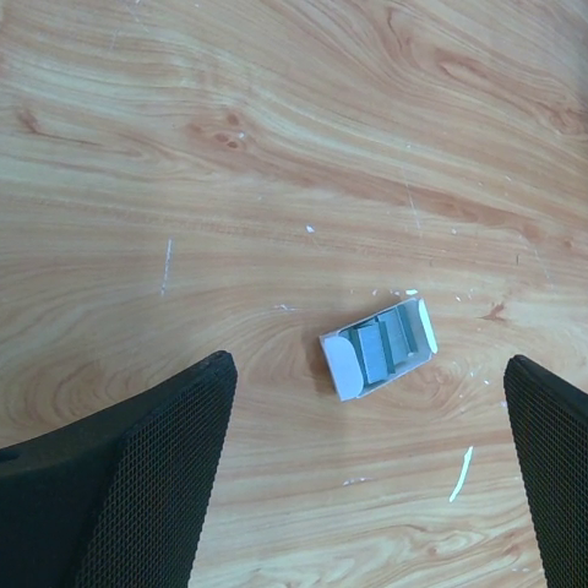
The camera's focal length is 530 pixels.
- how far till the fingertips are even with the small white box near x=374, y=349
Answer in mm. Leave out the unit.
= 60
